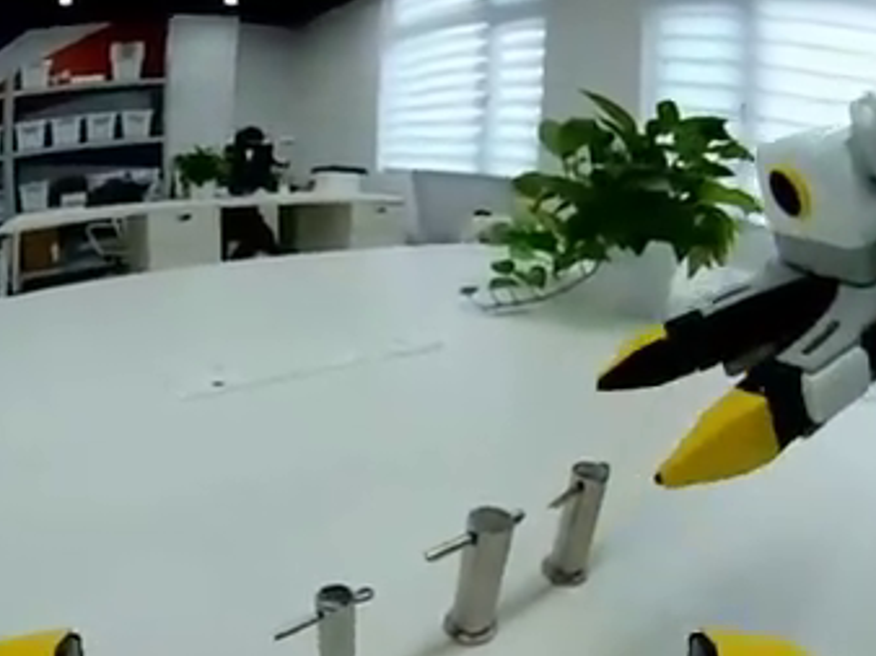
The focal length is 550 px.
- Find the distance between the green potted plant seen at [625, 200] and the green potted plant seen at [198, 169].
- ~3054 mm
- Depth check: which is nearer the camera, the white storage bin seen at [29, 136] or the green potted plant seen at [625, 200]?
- the green potted plant
